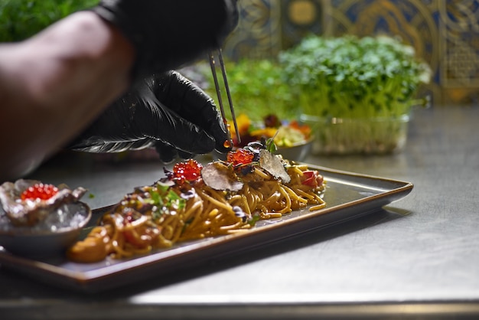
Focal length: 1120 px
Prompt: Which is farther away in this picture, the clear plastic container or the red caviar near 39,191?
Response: the clear plastic container

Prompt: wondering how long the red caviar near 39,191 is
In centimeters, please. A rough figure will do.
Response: 3 centimeters

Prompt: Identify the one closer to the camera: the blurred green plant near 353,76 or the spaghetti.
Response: the spaghetti

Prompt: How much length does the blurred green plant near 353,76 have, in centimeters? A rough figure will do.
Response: 18 centimeters

